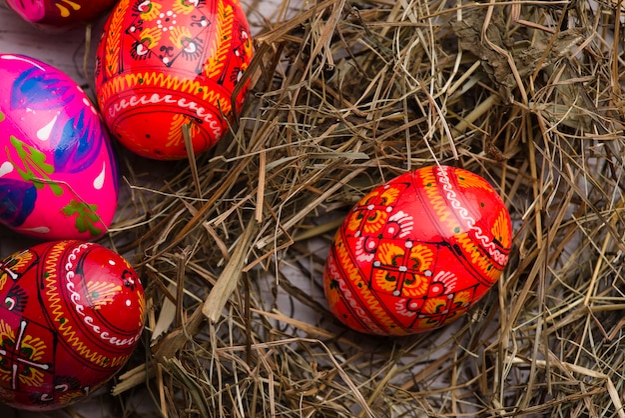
[request] How wide is the easter egg at (417, 252) where the fingers would close on it?
(A) 73 millimetres
(B) 16 millimetres
(C) 27 millimetres
(D) 44 millimetres
[reply] D
[request] Work out how far the easter egg at (417, 252) is from the camera's viewpoint.
(A) 607 millimetres
(B) 293 millimetres
[reply] B
